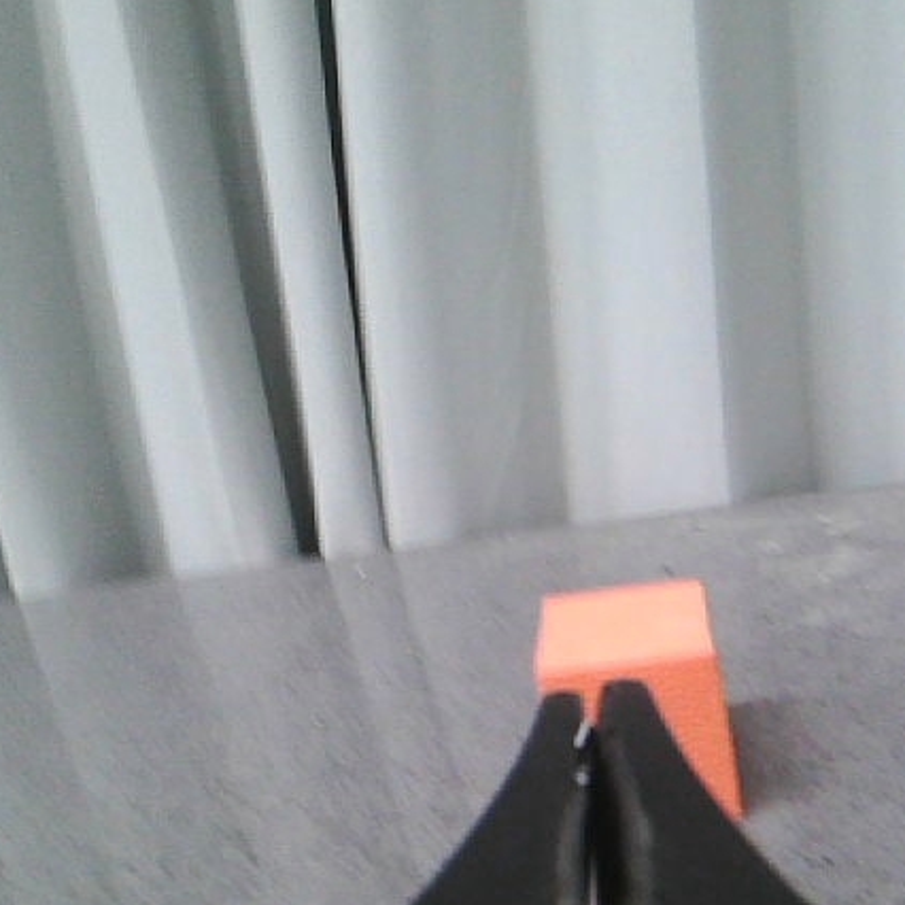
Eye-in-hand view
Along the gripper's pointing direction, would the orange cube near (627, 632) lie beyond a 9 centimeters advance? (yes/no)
Yes.
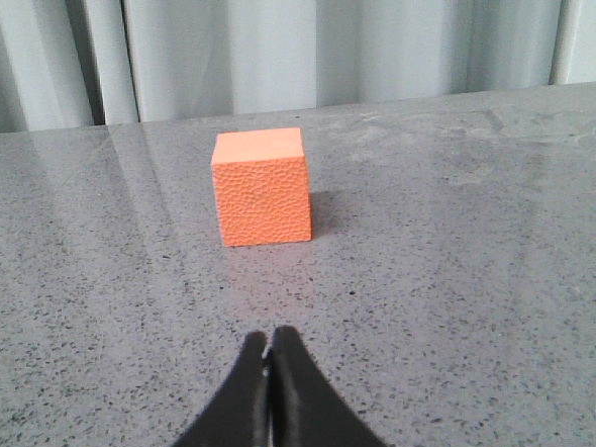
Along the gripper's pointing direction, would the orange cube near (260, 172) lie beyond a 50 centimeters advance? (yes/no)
No.
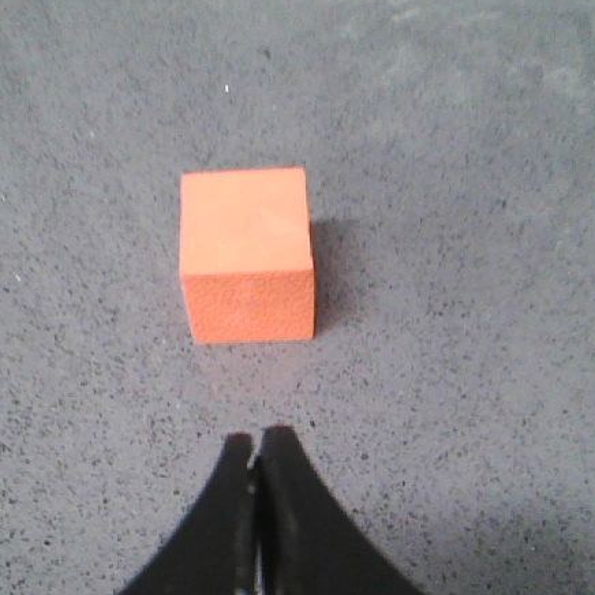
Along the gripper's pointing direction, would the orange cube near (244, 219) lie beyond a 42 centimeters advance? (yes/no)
No.
